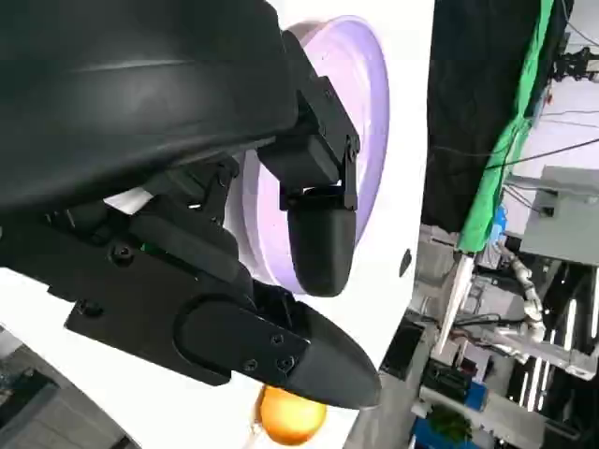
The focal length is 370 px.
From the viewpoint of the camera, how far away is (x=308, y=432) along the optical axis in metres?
0.344

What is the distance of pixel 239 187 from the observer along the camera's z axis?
0.699 feet

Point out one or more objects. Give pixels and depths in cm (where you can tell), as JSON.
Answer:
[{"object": "bread", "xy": [291, 417], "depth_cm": 33.4}, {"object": "plate", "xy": [374, 104]}]

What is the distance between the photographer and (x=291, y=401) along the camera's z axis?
33.4 cm
